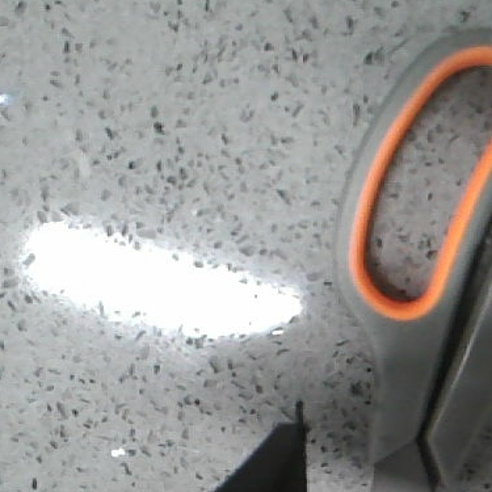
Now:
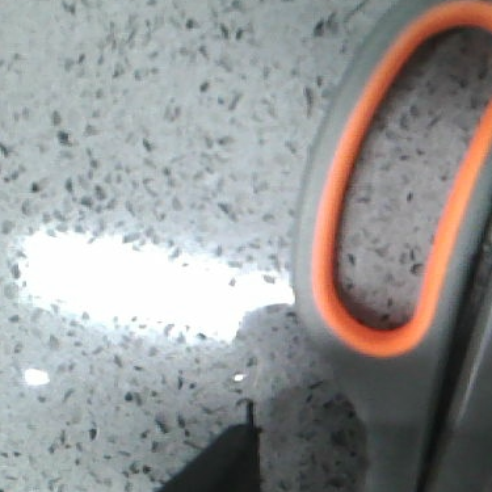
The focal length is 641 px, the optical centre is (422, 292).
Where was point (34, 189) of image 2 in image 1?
[131, 167]
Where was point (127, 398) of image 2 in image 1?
[188, 341]
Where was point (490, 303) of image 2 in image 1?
[488, 285]
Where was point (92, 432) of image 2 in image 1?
[156, 367]
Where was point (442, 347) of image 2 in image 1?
[447, 318]
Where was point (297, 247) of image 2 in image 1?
[337, 229]
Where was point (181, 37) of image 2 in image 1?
[260, 56]
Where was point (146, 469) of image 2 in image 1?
[197, 401]
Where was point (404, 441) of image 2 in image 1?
[411, 392]
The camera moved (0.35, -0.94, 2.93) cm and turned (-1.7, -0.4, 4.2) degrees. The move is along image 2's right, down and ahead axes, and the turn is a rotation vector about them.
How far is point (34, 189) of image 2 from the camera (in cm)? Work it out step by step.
In image 1: (131, 167)
Lens distortion: too large to triangulate
Depth ≈ 12.1 cm
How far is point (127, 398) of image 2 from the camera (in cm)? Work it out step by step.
In image 1: (188, 341)
Lens distortion: small
Without the rotation = (188, 341) rotated by (1.7, 0.4, -4.2) degrees = (197, 339)
Parallax in x = 197 − 127 = 70 px
Pixels from centre = 197 − 422 = -225 px
Depth = (focal length × move right − pixels from centre × move ahead) ÷ parallax = (641 × 0.35 − (-225) × 2.93) ÷ 70 = (224.35 − (-659.25)) ÷ 70 = 883.6 ÷ 70 = 12.6 cm
